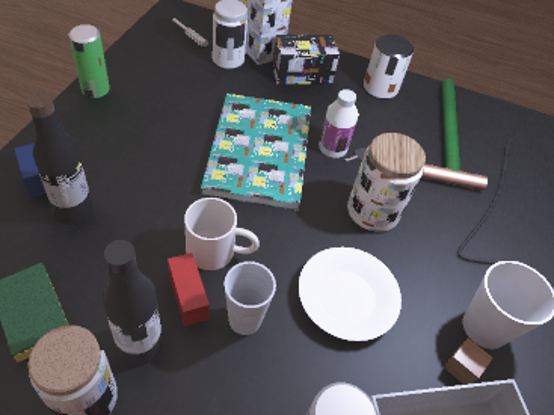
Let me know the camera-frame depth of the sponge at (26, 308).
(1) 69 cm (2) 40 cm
(1)
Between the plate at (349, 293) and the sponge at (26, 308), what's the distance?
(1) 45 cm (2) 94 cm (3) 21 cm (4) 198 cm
(1)
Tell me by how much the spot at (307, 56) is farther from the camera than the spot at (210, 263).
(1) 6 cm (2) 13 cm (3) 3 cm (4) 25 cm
(4)
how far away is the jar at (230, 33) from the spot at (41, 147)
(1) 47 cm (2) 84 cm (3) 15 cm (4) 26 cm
(1)
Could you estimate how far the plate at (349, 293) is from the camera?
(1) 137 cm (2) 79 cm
(2)
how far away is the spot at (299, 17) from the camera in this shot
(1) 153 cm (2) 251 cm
(2)
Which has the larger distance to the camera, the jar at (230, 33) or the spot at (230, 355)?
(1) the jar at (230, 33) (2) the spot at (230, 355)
(1)
